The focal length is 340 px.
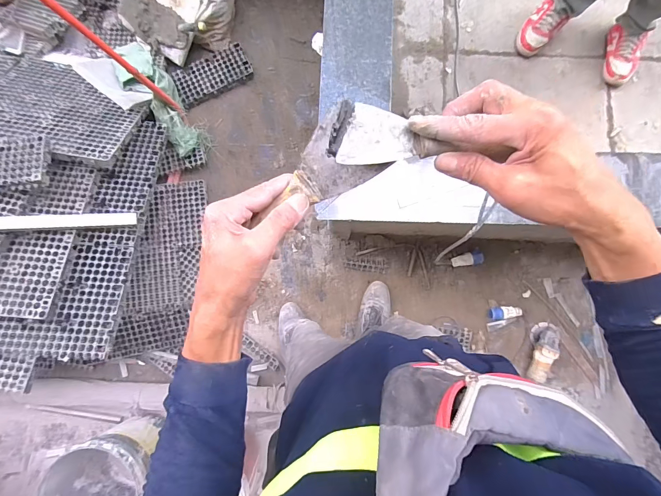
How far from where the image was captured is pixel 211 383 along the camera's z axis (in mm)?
310

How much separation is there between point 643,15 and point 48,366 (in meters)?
2.530

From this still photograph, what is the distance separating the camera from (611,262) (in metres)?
0.263

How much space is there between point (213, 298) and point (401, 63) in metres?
1.364

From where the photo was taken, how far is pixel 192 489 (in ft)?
0.995

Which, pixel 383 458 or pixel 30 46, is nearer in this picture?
pixel 383 458

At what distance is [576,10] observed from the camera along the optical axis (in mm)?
1237

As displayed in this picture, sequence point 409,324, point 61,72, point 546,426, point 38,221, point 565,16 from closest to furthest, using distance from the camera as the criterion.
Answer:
point 546,426, point 409,324, point 38,221, point 565,16, point 61,72

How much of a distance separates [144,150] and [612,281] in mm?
1441

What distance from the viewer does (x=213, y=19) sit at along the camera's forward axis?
146.1 centimetres

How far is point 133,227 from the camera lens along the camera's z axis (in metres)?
1.177

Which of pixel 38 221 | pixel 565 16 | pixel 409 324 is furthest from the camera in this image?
pixel 565 16

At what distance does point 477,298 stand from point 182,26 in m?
1.644

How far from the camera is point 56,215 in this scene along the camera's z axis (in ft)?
3.756

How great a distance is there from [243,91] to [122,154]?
594 mm

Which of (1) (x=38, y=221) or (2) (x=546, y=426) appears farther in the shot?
(1) (x=38, y=221)

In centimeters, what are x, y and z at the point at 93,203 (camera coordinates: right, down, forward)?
(-82.0, -15.5, 118.9)

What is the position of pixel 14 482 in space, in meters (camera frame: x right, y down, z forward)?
(-1.319, 0.977, 1.432)

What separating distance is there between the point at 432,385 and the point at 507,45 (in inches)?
61.11

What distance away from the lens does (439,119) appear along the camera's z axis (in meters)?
0.269

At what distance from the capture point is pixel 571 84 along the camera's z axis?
51.86 inches

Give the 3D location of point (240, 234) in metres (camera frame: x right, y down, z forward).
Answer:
(-0.077, -0.011, 0.291)

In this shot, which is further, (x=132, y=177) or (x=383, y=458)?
(x=132, y=177)
